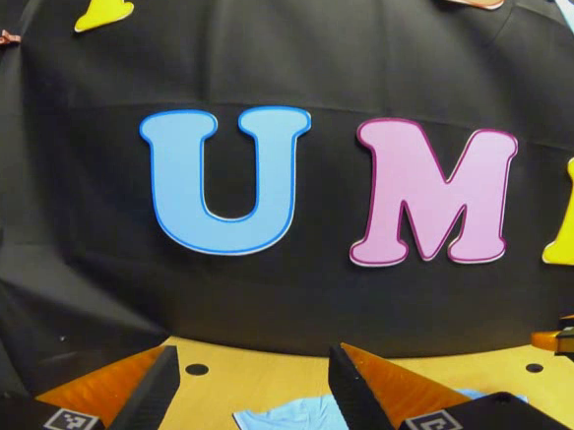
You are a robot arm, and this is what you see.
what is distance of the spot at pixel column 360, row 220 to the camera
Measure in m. 0.586
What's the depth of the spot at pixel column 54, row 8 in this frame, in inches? 20.8
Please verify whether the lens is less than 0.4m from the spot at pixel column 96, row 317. No
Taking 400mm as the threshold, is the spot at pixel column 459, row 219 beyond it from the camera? Yes
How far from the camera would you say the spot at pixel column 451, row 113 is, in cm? 51.6
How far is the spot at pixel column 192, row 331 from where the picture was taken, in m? 0.736
